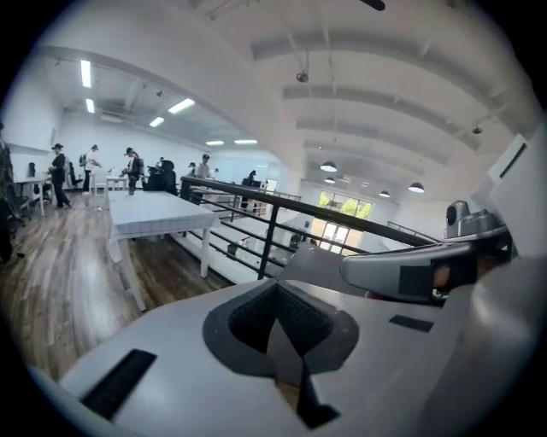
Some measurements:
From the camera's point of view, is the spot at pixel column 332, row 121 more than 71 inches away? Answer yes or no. Yes.
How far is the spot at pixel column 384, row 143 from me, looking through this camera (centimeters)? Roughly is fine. That's 333 centimeters.
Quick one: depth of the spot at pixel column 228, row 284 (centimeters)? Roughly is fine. I'd estimate 125 centimeters.
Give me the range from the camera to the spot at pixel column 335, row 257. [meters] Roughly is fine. Roughly 0.76 meters.
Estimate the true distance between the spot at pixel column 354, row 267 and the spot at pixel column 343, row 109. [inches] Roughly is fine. About 174 inches, straight-line.
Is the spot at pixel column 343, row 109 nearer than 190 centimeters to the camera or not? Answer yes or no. No.
